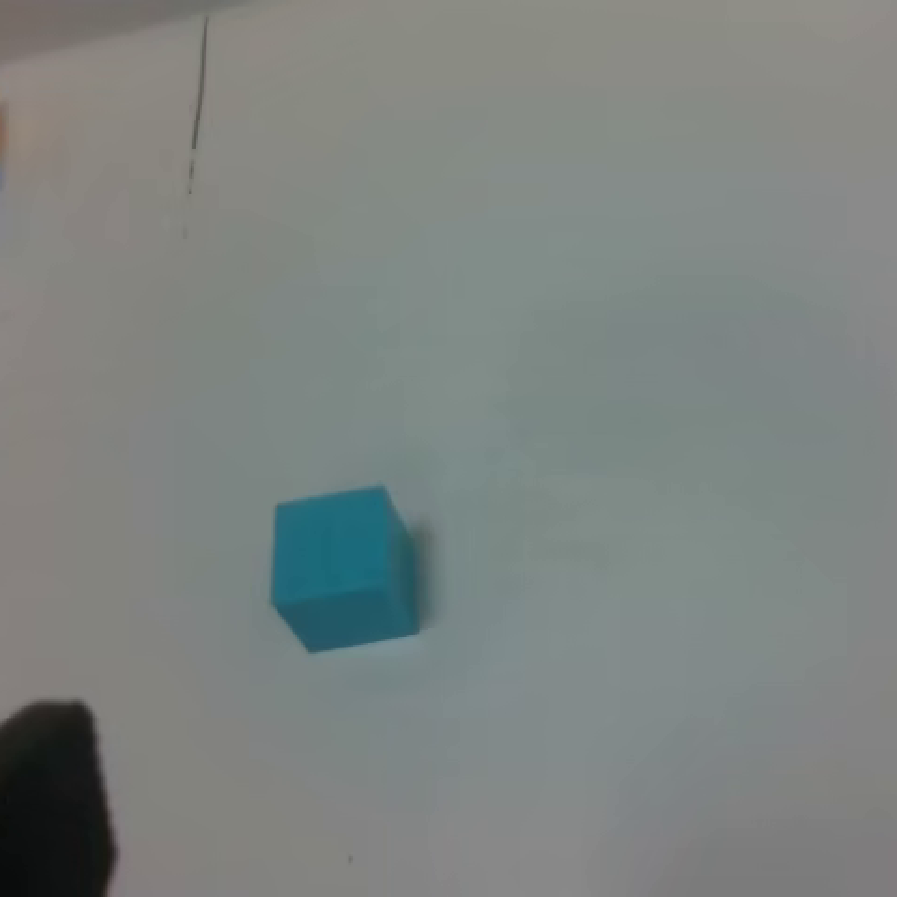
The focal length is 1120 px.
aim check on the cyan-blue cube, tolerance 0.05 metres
no
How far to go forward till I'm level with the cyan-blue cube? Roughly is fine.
about 0.25 metres
